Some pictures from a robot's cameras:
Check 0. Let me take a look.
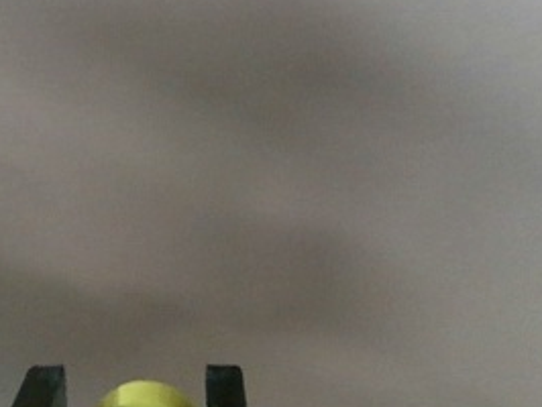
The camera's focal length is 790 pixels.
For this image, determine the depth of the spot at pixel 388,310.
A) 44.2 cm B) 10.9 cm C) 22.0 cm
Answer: C
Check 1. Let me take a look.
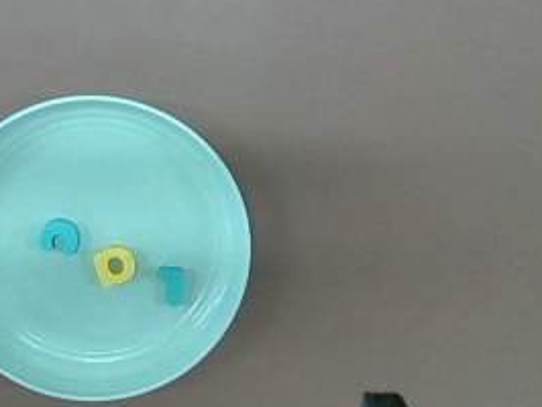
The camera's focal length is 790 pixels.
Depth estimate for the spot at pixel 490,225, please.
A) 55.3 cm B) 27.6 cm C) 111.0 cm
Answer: A
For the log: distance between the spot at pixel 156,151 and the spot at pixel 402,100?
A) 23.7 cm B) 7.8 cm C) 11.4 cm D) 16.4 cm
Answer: D
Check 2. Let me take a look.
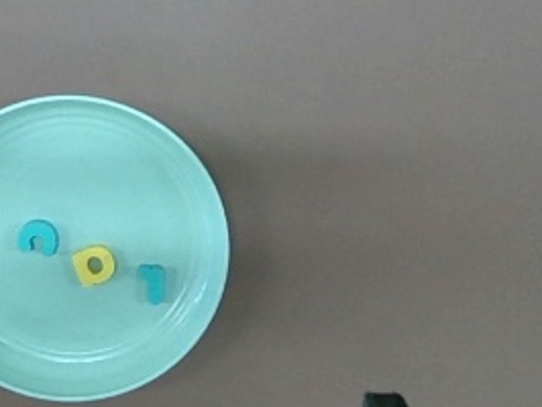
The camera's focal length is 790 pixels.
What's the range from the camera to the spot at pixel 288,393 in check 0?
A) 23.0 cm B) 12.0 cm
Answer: A
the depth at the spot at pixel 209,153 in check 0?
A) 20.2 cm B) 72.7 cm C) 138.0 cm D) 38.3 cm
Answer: A
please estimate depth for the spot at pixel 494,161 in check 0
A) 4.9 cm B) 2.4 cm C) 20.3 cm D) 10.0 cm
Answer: C
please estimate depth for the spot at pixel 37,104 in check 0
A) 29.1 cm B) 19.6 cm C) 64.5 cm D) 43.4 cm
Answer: B
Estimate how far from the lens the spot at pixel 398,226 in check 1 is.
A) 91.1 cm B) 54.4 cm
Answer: B
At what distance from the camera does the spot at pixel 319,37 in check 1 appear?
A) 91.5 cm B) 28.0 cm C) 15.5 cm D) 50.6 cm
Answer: D
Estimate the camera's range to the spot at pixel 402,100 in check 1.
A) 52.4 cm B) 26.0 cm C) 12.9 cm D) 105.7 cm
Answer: A
